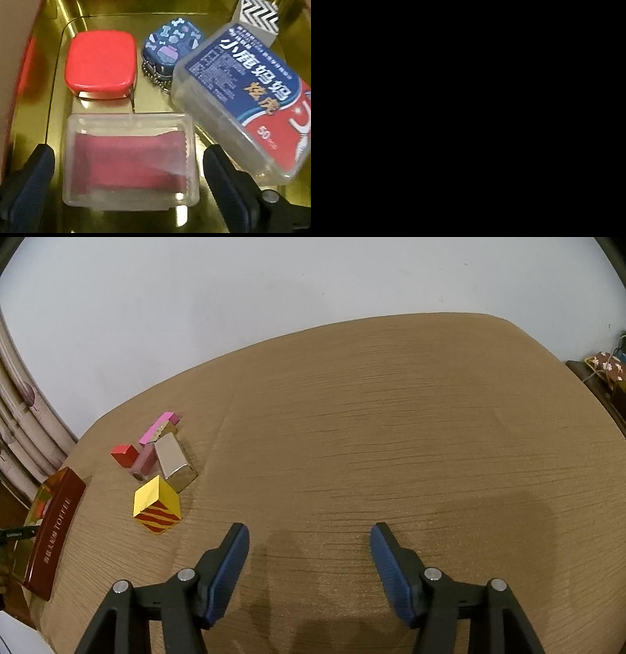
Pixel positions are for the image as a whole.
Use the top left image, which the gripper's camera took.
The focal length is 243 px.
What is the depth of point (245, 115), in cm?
11.7
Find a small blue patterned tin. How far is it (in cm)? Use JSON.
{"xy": [170, 47], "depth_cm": 14.9}
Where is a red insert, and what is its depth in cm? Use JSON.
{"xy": [130, 165], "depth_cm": 12.3}
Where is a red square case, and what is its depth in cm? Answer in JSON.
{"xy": [99, 64], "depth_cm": 15.4}
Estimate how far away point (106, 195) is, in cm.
11.7
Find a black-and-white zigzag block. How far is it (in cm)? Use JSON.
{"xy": [259, 11], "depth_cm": 15.0}
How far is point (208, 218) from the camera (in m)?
0.124
